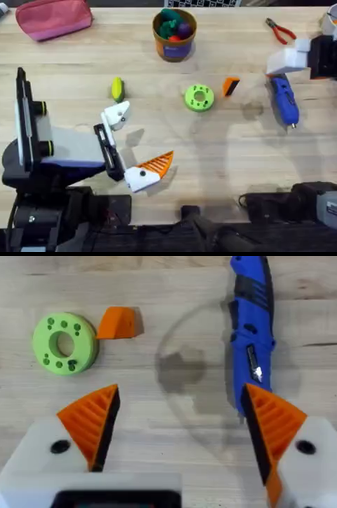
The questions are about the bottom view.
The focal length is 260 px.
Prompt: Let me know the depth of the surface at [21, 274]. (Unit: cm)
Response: 37.1cm

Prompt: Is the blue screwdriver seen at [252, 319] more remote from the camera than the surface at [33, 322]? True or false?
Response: false

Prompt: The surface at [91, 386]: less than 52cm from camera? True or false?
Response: true

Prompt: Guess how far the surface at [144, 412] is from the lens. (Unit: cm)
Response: 38.7cm

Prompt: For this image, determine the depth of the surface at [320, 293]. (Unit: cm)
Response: 32.3cm

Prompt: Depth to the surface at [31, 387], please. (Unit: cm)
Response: 40.4cm

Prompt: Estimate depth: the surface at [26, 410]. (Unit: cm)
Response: 41.3cm

